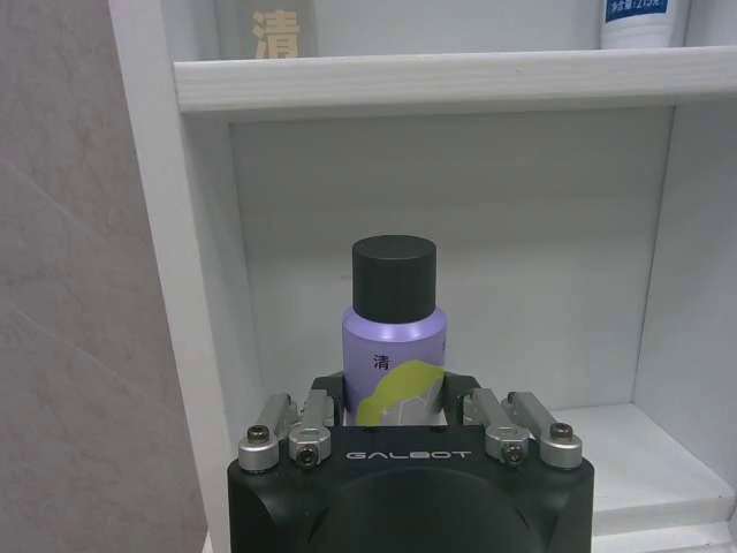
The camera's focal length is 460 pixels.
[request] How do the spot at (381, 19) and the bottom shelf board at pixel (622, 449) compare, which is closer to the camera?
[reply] spot at (381, 19)
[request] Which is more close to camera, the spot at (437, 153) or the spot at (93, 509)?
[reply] spot at (437, 153)
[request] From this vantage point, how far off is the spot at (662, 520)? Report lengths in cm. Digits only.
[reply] 24.6
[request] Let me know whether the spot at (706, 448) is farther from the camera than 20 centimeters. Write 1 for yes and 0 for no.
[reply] 1
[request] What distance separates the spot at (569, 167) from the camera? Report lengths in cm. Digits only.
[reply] 28.0
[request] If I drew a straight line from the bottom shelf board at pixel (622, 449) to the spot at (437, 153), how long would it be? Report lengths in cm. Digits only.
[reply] 21.8
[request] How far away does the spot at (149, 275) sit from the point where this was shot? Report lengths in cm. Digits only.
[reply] 27.5
